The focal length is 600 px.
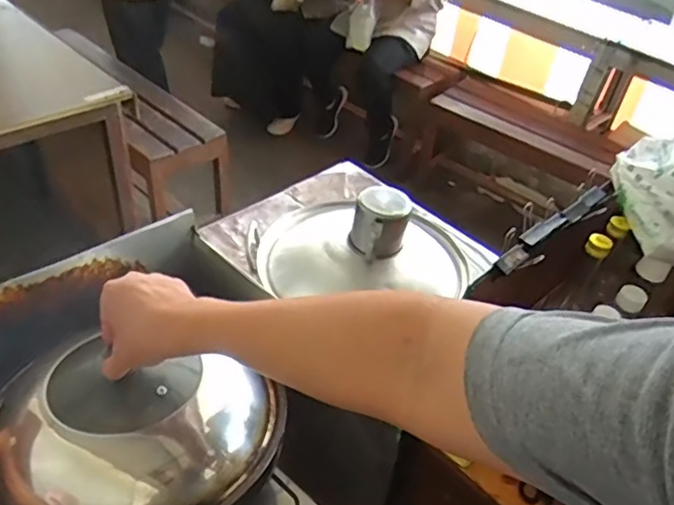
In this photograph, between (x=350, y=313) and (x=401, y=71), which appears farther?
(x=401, y=71)

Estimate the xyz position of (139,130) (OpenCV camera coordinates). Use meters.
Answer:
(-0.631, -0.387, 1.951)

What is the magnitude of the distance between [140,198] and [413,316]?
1.940 m

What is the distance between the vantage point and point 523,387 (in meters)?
0.314

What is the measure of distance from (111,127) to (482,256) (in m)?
1.042

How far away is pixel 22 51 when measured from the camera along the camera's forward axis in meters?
2.183

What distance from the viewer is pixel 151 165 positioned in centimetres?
203.3

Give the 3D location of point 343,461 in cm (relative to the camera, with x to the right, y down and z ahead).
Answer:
(0.9, 26.9, 76.1)

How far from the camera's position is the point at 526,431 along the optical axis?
31.0 cm

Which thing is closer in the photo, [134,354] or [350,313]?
[350,313]

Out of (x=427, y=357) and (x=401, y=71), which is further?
(x=401, y=71)

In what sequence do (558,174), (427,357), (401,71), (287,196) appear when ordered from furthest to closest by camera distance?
(401,71)
(558,174)
(287,196)
(427,357)

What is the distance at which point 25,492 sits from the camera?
0.572 m

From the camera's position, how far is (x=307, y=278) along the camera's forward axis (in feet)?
2.801

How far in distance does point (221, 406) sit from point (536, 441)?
464mm

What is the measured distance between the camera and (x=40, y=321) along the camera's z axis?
2.290ft

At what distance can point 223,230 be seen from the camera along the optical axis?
1.246 meters

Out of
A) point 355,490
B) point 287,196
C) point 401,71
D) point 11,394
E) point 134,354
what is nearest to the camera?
point 134,354

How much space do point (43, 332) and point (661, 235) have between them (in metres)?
0.732

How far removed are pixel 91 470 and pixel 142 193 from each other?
164.1 cm

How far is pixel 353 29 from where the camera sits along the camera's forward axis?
271.0 centimetres

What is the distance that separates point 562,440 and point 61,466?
0.501 metres

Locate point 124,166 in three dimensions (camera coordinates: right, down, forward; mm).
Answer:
(-603, -242, 1727)
